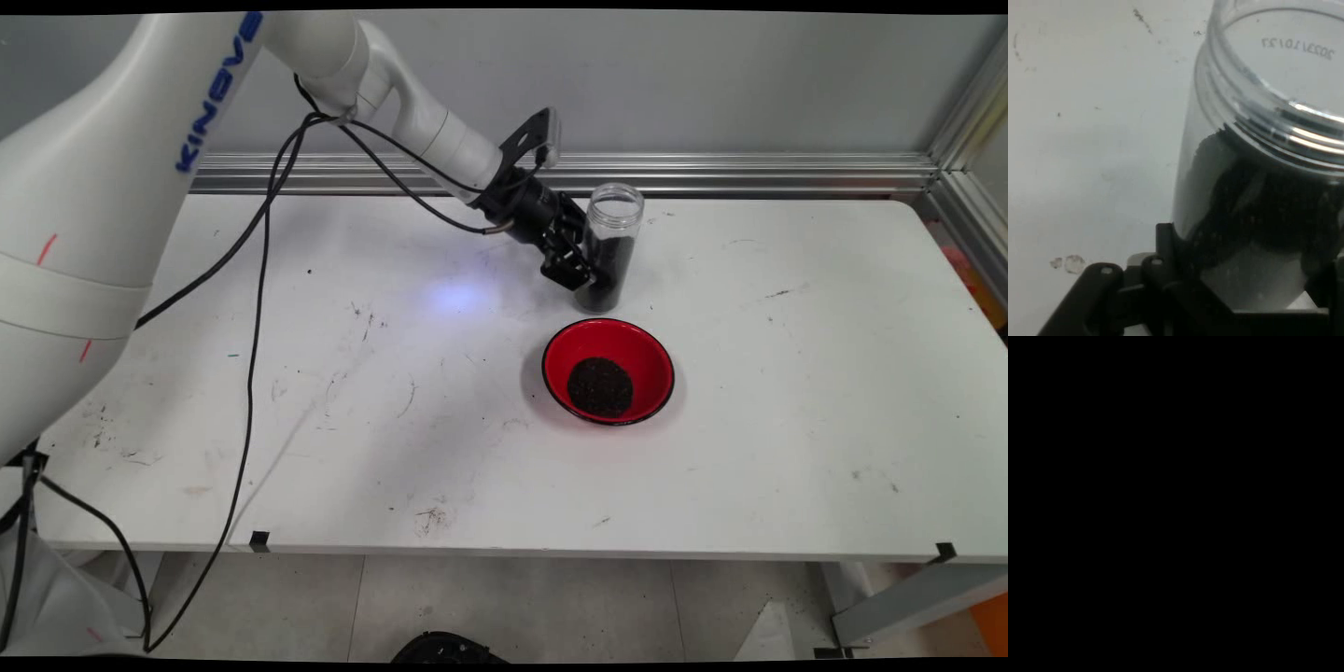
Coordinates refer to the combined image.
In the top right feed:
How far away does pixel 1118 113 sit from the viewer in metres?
0.326

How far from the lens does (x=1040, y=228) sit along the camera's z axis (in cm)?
26.9

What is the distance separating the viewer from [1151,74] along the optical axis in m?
0.352

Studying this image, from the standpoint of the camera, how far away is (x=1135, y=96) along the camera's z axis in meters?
0.336

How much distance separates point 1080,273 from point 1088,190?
5.8 cm

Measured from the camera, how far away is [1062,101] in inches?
13.04

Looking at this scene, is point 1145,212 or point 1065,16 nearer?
point 1145,212

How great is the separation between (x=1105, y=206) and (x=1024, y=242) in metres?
0.055

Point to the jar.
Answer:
(1273, 160)

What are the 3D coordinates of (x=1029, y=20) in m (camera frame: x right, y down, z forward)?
(-0.134, -0.136, 0.387)

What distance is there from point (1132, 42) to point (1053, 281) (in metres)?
0.220

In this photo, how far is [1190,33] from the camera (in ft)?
1.259

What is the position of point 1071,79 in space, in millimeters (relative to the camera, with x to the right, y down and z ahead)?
(-85, -73, 345)

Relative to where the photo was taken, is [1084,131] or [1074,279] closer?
[1074,279]

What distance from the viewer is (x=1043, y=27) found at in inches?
14.99

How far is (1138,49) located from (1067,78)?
0.220 ft

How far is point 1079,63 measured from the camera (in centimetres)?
35.6
